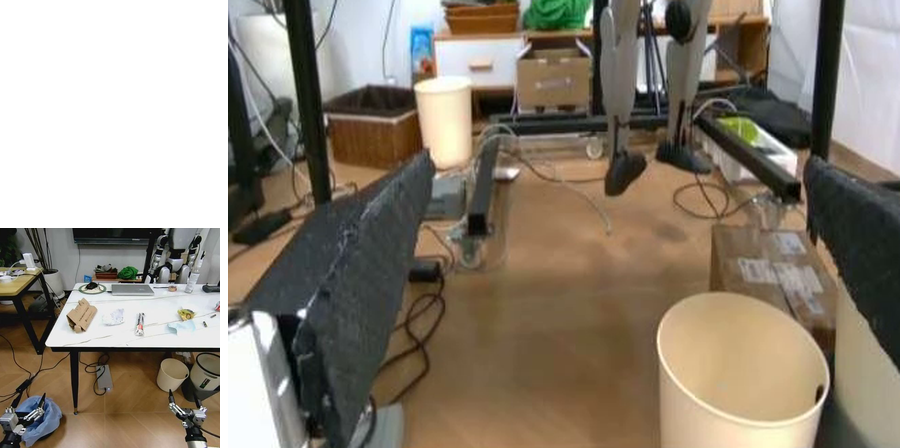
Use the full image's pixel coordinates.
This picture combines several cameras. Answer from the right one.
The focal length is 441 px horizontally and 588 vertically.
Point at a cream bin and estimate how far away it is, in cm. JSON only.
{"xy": [739, 378], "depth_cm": 73.2}
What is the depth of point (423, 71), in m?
2.386
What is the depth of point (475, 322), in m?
1.122
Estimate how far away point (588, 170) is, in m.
1.917
